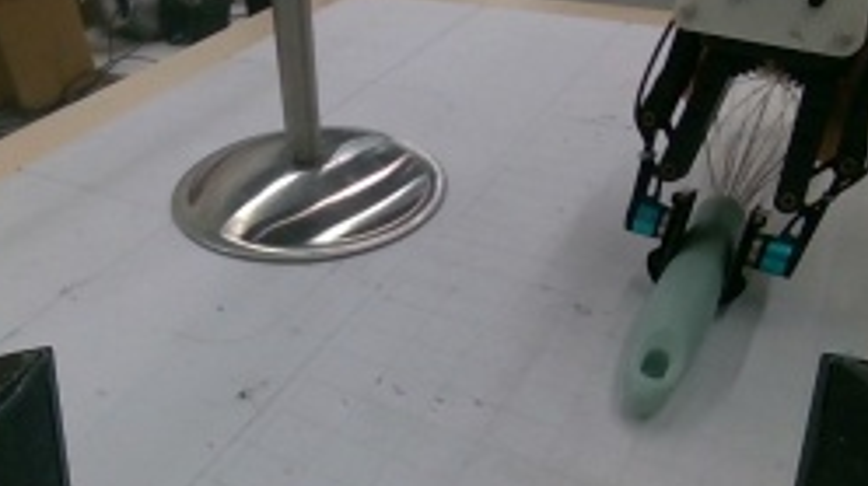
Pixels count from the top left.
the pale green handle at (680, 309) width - 2.4 centimeters
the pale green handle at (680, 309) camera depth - 28.5 centimeters
